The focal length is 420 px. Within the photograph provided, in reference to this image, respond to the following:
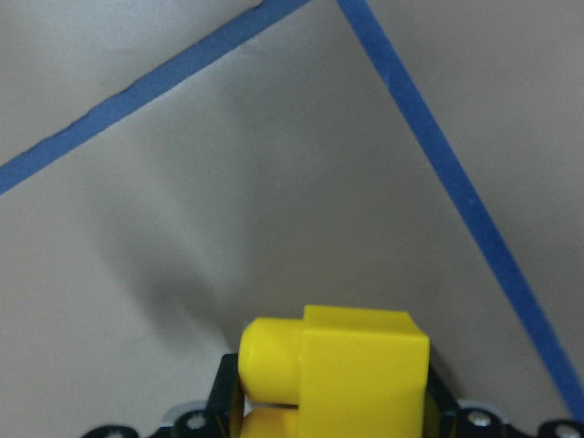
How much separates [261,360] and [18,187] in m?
0.119

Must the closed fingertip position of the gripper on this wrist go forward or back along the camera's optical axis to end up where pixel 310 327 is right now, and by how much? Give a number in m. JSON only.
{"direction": "back", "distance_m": 0.023}

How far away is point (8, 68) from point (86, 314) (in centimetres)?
10.1

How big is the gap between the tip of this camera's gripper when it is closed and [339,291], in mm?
31

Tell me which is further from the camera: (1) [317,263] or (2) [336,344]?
(1) [317,263]

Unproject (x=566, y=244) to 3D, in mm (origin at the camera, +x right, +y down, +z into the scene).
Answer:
(107, 10, 166)

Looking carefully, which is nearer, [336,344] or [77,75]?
[336,344]

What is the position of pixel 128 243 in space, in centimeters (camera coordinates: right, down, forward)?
(-6.9, 1.0, 17.4)

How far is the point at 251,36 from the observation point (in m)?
0.159

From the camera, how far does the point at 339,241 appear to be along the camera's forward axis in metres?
0.167

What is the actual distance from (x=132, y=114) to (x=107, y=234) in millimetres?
50

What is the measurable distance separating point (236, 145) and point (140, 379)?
0.107m

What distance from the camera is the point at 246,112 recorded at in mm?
162

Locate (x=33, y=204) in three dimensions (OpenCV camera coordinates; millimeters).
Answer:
(-106, -5, 169)

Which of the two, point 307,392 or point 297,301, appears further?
point 297,301

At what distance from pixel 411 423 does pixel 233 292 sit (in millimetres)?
91

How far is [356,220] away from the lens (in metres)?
0.166

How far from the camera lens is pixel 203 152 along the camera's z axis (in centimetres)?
16.5

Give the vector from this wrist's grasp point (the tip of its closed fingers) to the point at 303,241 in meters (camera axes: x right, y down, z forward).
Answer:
(-0.009, -0.049, 0.007)

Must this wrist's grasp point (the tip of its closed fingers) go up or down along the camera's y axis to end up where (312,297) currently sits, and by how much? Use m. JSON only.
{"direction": "up", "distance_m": 0.026}

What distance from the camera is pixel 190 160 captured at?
0.165 metres

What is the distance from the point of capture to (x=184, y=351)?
0.180 metres

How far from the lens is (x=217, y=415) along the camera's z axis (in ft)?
0.387

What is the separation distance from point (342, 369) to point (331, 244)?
50 mm

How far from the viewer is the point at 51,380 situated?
0.578 feet

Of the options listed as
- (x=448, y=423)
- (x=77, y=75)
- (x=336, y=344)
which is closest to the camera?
(x=448, y=423)

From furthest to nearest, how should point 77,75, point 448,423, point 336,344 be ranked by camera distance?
point 77,75 > point 336,344 > point 448,423
